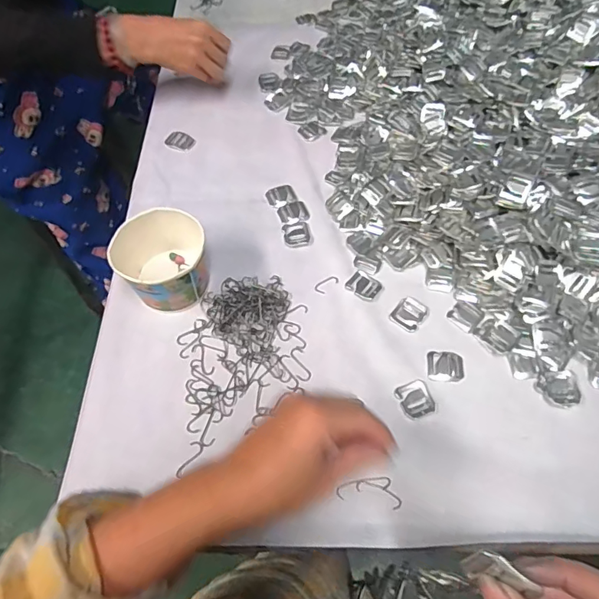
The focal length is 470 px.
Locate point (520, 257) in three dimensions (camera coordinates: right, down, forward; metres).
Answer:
(0.234, -0.045, 0.497)

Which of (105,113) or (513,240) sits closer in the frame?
(513,240)

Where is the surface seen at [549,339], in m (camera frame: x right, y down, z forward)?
(0.254, 0.041, 0.477)

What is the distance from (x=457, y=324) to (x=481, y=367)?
52mm

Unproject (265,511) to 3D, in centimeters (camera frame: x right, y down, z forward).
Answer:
(-2.1, 13.3, 29.8)

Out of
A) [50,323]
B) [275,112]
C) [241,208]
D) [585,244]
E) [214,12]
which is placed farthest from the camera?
[50,323]

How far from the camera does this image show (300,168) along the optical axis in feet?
2.02

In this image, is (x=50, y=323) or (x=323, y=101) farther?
(x=50, y=323)

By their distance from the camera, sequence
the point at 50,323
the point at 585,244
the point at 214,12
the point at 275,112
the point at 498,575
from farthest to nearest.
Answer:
the point at 50,323
the point at 214,12
the point at 275,112
the point at 585,244
the point at 498,575

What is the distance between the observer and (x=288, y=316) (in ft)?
1.67

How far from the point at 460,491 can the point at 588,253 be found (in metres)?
0.27

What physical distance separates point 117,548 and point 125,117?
0.83 metres

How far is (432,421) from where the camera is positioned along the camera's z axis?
0.45m

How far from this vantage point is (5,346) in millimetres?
1361

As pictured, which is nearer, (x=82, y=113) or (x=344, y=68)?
(x=344, y=68)

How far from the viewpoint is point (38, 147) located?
0.79 metres

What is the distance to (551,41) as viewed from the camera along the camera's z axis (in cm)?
62.1

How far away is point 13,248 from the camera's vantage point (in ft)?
4.84

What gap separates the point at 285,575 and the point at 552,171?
0.54 meters

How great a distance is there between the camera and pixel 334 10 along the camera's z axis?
786 mm

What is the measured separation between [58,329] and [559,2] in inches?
54.77

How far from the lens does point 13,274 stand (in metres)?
1.45

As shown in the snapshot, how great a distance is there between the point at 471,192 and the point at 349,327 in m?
0.21
